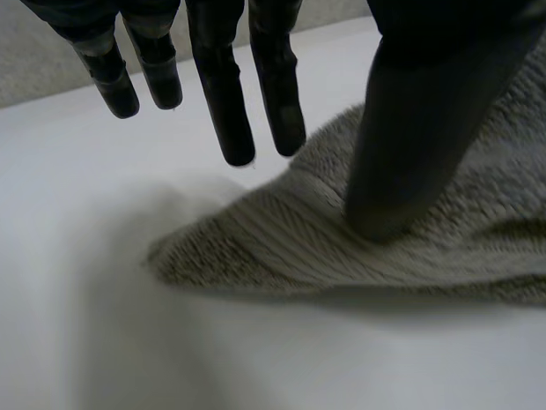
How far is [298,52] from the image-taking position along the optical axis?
25.51 inches

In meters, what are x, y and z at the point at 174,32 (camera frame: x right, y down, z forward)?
(-0.168, -0.295, 0.587)

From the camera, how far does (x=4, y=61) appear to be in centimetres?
46.5

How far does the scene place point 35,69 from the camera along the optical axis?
489mm

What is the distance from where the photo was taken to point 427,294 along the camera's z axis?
0.278 meters

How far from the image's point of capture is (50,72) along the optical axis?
0.501 meters

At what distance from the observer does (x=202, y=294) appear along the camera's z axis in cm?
27.1

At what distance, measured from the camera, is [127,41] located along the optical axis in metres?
0.548

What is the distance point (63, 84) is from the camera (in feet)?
1.692

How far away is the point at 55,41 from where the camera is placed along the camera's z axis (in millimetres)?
491
